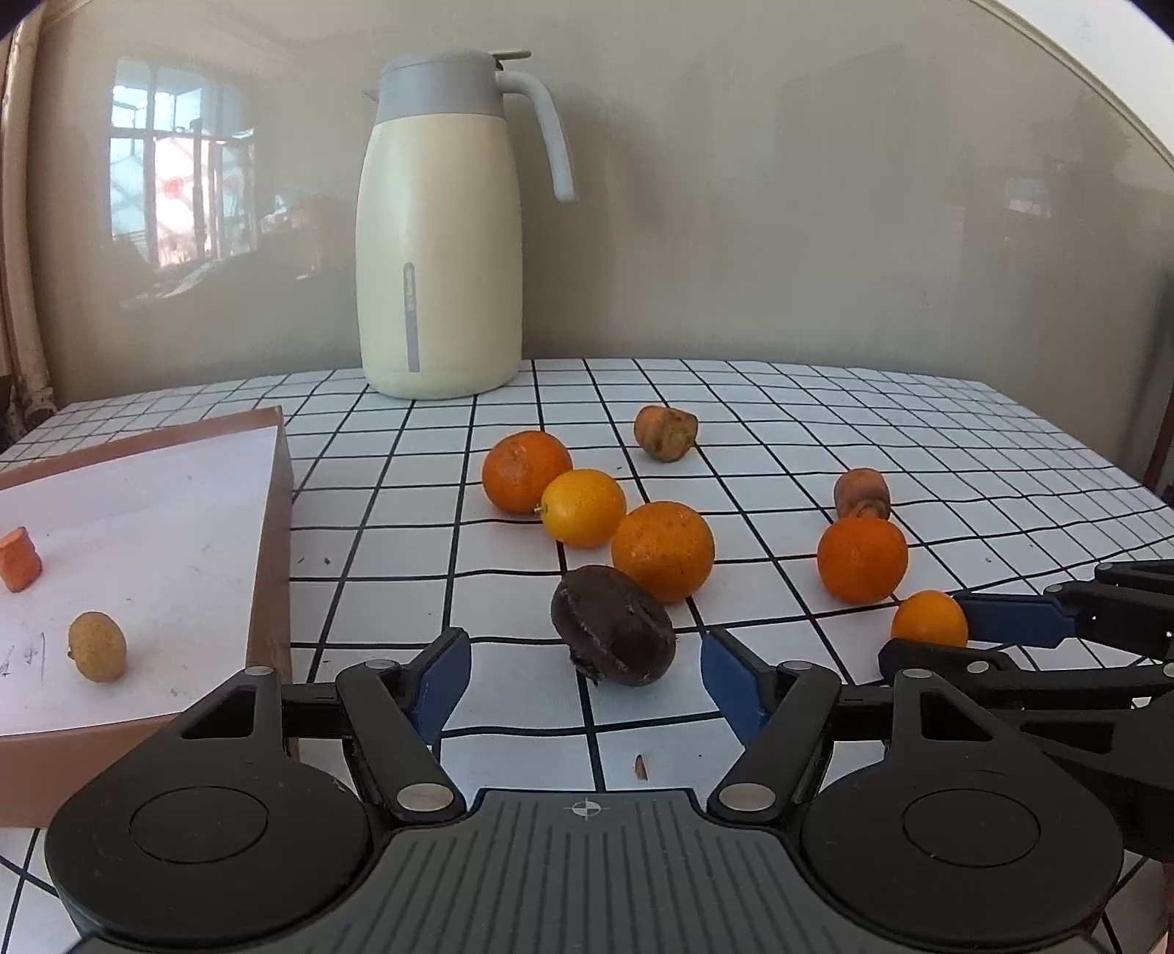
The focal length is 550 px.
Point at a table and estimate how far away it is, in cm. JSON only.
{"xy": [844, 412], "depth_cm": 41.4}
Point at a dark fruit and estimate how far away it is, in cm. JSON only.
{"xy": [613, 635], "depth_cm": 15.7}
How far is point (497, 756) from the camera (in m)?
0.148
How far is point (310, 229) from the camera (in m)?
0.430
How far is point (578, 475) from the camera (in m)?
0.232
